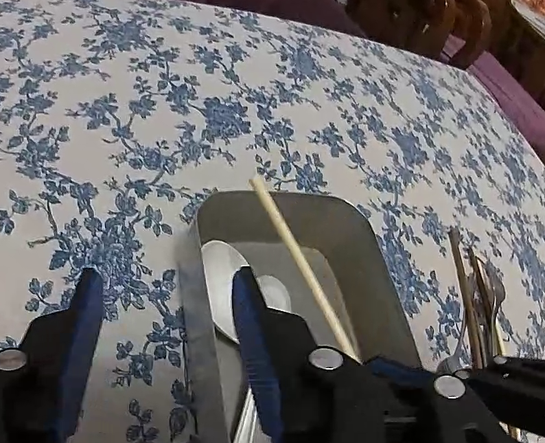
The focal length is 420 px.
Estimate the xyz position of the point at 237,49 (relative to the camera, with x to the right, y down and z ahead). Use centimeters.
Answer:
(-3.8, -21.0, 48.8)

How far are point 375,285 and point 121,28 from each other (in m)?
0.395

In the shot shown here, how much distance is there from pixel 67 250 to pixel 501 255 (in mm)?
421

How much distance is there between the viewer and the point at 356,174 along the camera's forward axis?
0.405m

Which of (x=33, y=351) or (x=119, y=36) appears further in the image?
(x=119, y=36)

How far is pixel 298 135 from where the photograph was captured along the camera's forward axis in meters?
0.413

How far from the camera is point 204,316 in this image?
0.211 metres

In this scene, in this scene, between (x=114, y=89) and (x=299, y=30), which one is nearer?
(x=114, y=89)

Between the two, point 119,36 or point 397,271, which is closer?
point 397,271

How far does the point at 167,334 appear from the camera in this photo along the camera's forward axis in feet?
0.786

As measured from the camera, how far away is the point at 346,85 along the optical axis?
0.522 metres

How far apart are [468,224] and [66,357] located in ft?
1.422

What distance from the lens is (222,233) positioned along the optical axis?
0.275m

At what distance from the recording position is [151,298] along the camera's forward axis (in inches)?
9.83

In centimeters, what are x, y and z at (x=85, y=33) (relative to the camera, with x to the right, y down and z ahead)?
(-20.4, -21.3, 40.7)

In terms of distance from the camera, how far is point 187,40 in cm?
46.5

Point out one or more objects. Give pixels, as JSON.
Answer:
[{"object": "chopstick", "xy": [297, 260]}]

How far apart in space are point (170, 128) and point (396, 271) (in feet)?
0.752
